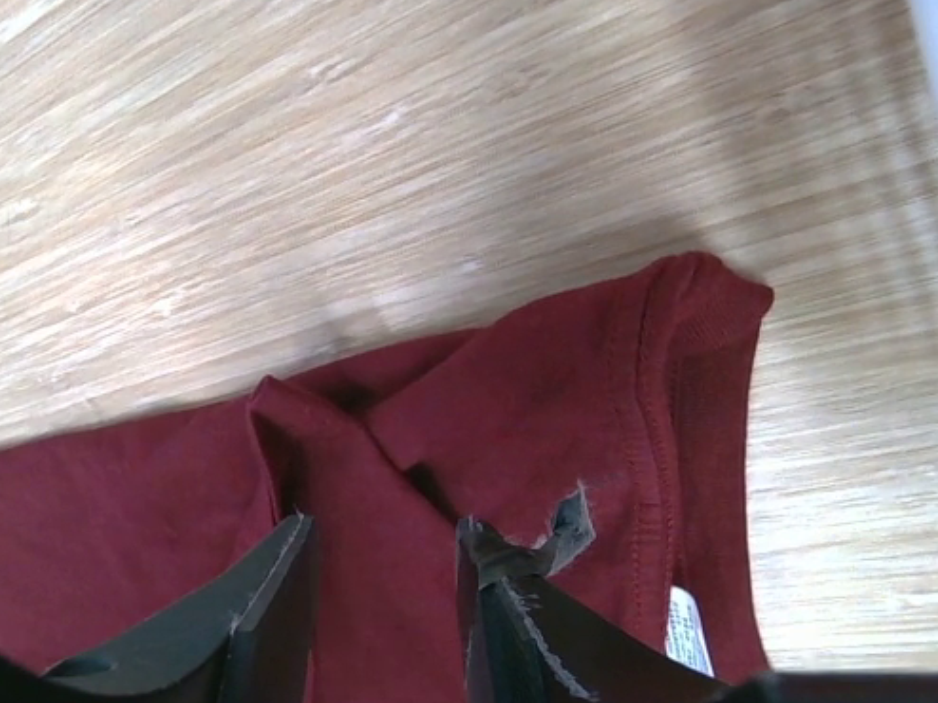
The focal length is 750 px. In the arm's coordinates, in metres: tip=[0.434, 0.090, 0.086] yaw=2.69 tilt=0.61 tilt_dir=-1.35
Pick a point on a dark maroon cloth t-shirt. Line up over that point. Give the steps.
Dark maroon cloth t-shirt: pixel (35, 548)
Going straight down, the gripper lands at: (468, 438)
Error right in the picture ≈ -0.189 m
Error up in the picture ≈ -0.087 m
Picture right, in the arm's axes = (cos(yaw), sin(yaw)) = (cos(2.69), sin(2.69)) = (-0.900, 0.436)
Picture up, in the arm's axes = (-sin(yaw), cos(yaw)) = (-0.436, -0.900)
Move = error right * picture right + error up * picture up = -0.189 * (-0.900, 0.436) + (-0.087) * (-0.436, -0.900) = (0.208, -0.004) m
Target = tip + move = (0.434, 0.090) + (0.208, -0.004) = (0.642, 0.086) m
Distance to move = sqrt(0.208^2 + (-0.004)^2) = 0.208 m
Lined up already (within 0.02 m)? 0.208 >= 0.02, so no
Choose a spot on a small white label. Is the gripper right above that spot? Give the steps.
Small white label: pixel (684, 633)
Going straight down, the gripper lands at: (468, 438)
Error right in the picture ≈ 0.061 m
Error up in the picture ≈ -0.052 m
Picture right, in the arm's axes = (cos(yaw), sin(yaw)) = (cos(2.69), sin(2.69)) = (-0.900, 0.436)
Picture up, in the arm's axes = (-sin(yaw), cos(yaw)) = (-0.436, -0.900)
Move = error right * picture right + error up * picture up = 0.061 * (-0.900, 0.436) + (-0.052) * (-0.436, -0.900) = (-0.032, 0.073) m
Target = tip + move = (0.434, 0.090) + (-0.032, 0.073) = (0.402, 0.163) m
Distance to move = sqrt((-0.032)^2 + 0.073^2) = 0.080 m
Lined up (within 0.02 m)? 0.080 >= 0.02, so no
